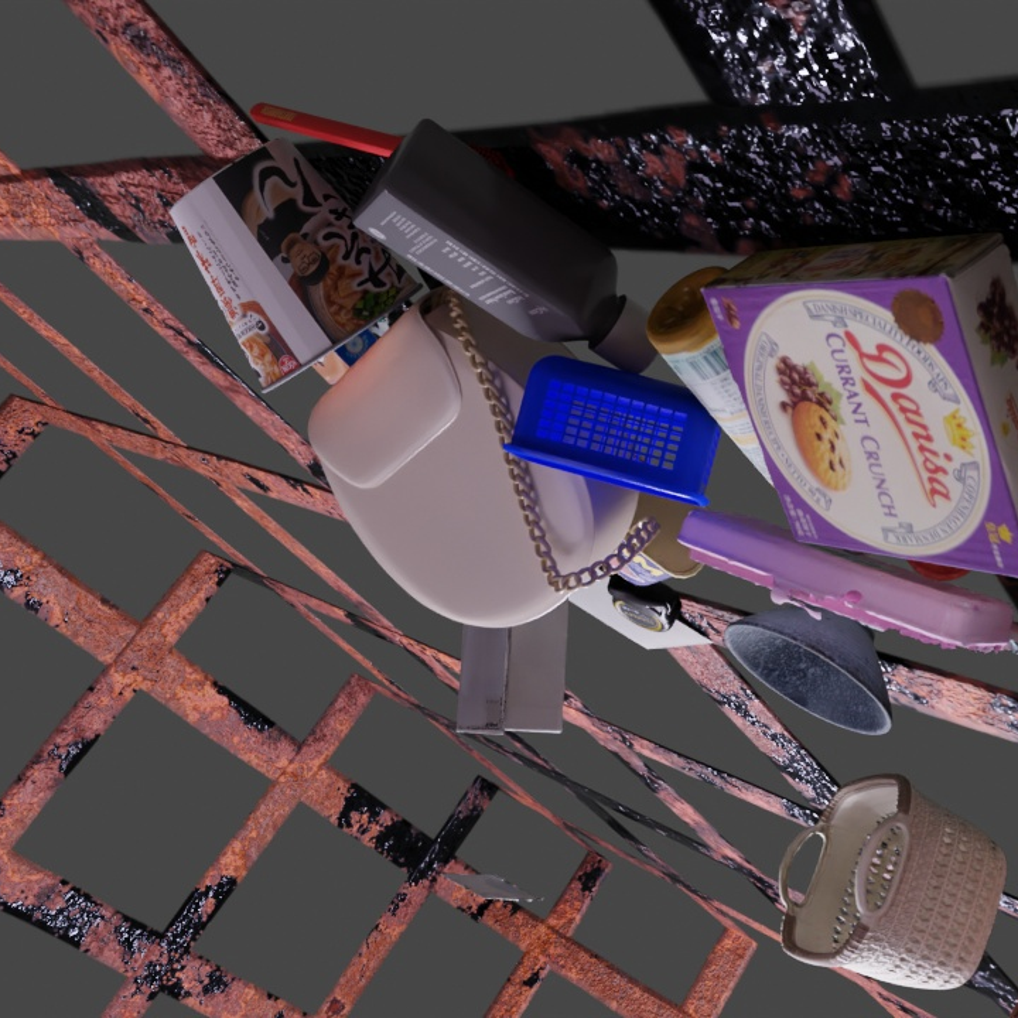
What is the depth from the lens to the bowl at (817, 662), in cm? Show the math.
Opposite edges: (725, 629), (891, 712)
Actual size parallel to the image plane ≈ 13.5 cm
Apparent size = √((891 − 725)² + (712 − 629)²) = 186 px
Focal length ≈ 1300 px
Distance from the camera = focal length × actual size ÷ apparent size = 1300 × 13.5 ÷ 186 = 94.4 cm
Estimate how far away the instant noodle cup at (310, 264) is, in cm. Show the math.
Opposite edges: (237, 159), (344, 345)
Actual size parallel to the image plane ≈ 13.6 cm
Apparent size = √((344 − 237)² + (345 − 159)²) = 215 px
Distance from the camera = focal length × actual size ÷ apparent size = 1300 × 13.6 ÷ 215 = 82.2 cm
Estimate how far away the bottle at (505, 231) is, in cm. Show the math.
Opposite edges: (381, 167), (656, 357)
Actual size parallel to the image plane ≈ 18.0 cm
Apparent size = √((656 − 381)² + (357 − 167)²) = 334 px
Distance from the camera = focal length × actual size ÷ apparent size = 1300 × 18.0 ÷ 334 = 70.1 cm
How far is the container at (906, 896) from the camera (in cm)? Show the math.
Opposite edges: (777, 879), (1006, 879)
Actual size parallel to the image plane ≈ 21.6 cm
Apparent size = 1006 − 777 = 229 px
Distance from the camera = focal length × actual size ÷ apparent size = 1300 × 21.6 ÷ 229 = 122.6 cm
